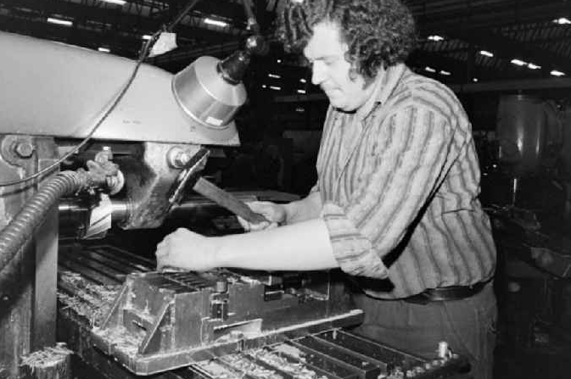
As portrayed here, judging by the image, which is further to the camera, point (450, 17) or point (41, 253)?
point (450, 17)

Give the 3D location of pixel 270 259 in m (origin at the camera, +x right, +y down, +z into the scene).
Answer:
(-0.03, 0.14, 1.04)

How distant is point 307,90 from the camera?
14158 mm

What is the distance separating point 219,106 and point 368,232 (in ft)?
1.28

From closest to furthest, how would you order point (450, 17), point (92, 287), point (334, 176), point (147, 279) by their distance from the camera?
point (147, 279) < point (92, 287) < point (334, 176) < point (450, 17)

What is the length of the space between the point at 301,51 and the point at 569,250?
7.03ft

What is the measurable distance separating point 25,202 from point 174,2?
28.9 feet

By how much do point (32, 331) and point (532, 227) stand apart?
279cm

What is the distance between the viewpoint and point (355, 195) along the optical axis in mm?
1073

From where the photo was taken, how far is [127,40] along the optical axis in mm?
11621

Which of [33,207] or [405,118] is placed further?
[405,118]

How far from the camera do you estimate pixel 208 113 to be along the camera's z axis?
998 mm

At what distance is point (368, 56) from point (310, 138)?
29.4ft

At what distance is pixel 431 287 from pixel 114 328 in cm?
83

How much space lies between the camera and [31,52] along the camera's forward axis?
0.83 m

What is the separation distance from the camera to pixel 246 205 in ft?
4.03

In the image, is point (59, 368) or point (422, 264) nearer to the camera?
point (59, 368)

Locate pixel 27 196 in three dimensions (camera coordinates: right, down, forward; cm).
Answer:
(-43, 1, 84)

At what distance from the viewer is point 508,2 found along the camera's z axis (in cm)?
635

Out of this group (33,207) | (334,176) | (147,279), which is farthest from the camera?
(334,176)

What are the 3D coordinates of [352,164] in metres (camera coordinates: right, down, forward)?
(0.17, -0.06, 1.32)

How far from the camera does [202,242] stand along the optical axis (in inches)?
42.3

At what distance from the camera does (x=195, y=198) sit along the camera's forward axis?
3.84 ft
